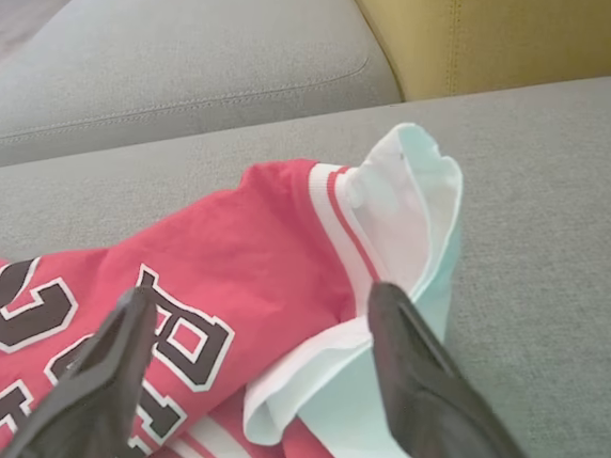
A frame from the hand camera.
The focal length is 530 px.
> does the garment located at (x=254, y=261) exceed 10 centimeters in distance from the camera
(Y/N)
Y
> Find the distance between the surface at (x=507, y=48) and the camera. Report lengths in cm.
50.9 centimeters
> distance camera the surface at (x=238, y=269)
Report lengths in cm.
20.0 centimeters
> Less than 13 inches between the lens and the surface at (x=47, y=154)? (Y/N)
N
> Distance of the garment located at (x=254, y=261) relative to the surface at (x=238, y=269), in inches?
0.3 inches
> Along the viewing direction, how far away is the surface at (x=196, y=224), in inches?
8.4 inches
